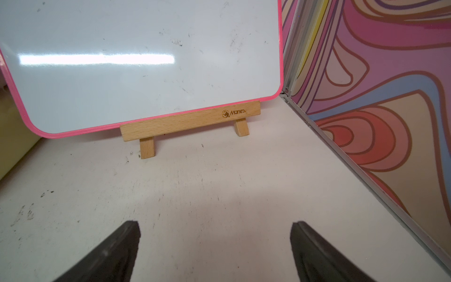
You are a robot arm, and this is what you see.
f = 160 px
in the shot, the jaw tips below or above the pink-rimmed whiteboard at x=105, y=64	below
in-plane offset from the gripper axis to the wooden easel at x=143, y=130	left: 0.096 metres and up: 0.008 metres
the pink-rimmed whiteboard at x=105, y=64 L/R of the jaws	left
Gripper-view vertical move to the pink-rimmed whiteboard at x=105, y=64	up
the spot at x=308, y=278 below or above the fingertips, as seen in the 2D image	below
